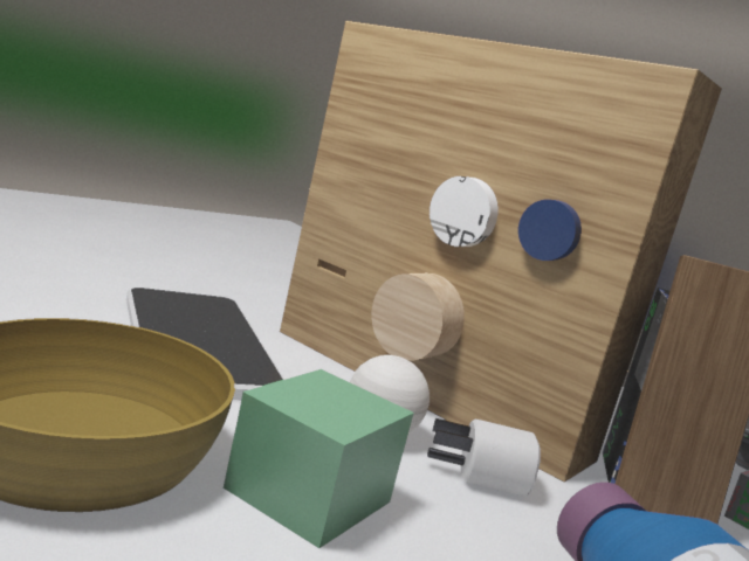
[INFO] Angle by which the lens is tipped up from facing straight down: 77°
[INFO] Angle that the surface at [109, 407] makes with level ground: 0°
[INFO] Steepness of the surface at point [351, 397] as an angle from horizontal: 0°
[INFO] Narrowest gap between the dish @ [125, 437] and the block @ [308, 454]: 0.5 cm
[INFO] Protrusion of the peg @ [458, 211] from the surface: 0.8 cm
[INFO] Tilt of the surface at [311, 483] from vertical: 0°
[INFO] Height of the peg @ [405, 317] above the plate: 2.1 cm
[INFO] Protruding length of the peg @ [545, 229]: 0.7 cm
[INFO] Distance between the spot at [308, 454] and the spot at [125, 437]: 6.0 cm
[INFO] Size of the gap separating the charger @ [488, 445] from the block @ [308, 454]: 3.5 cm
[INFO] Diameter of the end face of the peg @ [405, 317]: 4.5 cm
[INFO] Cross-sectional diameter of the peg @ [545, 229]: 2.9 cm
